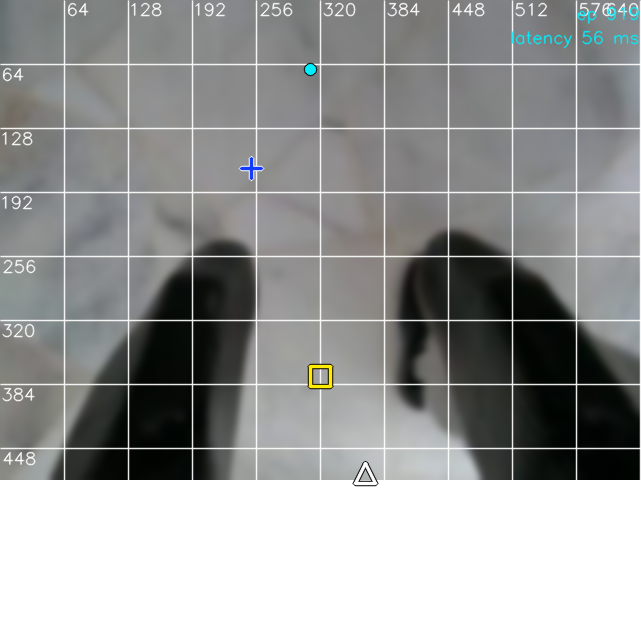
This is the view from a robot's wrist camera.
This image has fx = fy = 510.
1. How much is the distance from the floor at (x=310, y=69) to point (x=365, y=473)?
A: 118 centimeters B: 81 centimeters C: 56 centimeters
C
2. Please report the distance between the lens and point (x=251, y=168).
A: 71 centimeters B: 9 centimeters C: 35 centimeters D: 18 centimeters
A
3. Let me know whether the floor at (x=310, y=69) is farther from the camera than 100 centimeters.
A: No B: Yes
A
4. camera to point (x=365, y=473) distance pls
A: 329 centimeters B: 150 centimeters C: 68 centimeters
C
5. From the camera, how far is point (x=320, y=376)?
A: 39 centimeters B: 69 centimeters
B
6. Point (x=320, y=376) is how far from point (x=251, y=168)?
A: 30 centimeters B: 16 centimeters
A
